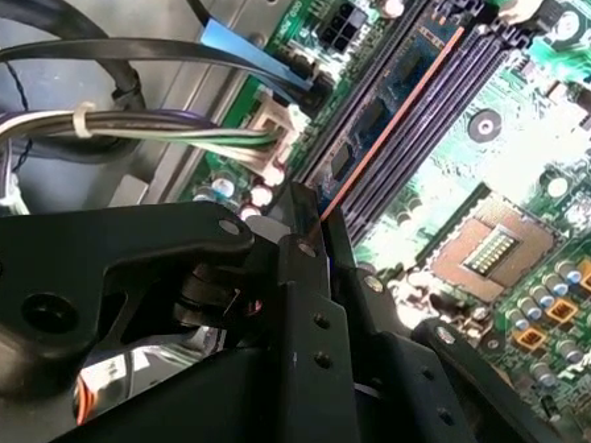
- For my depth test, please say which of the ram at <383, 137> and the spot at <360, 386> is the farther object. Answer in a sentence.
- Of the ram at <383, 137> and the spot at <360, 386>, the more remote from the camera is the ram at <383, 137>.
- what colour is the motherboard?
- The motherboard is green.
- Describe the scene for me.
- A black gripper is reaching into an open computer case over a green motherboard. There is a memory stick in one of the slots, an exposed CPU socket to the right, and bundles of cables at the upper left against the metal case.
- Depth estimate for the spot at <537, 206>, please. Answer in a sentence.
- The spot at <537, 206> is at a depth of 20.5 centimeters.
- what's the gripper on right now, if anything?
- Its fingers are at the near end of the memory stick, though it's hard to tell if they're gripping it.
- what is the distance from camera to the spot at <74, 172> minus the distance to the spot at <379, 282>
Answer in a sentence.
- Along the depth axis, the spot at <74, 172> lies beyond the spot at <379, 282> by 7.2 centimeters.
